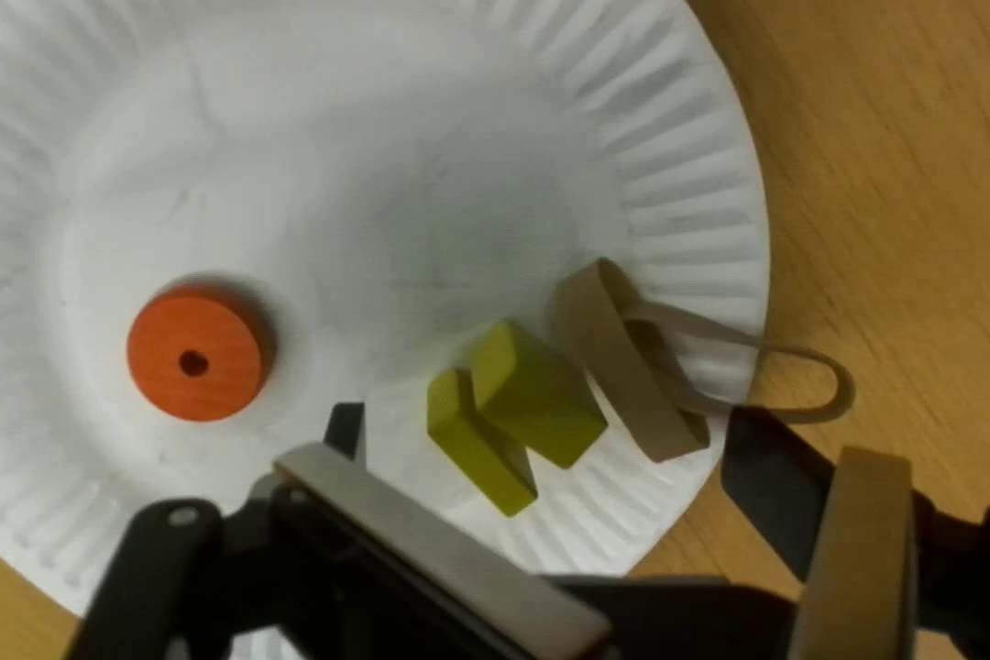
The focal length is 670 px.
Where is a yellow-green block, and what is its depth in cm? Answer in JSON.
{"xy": [485, 452], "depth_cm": 16.6}
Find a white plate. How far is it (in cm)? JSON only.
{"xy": [379, 157], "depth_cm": 17.1}
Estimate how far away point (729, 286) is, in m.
0.165
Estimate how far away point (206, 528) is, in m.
0.101
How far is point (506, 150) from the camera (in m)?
0.169
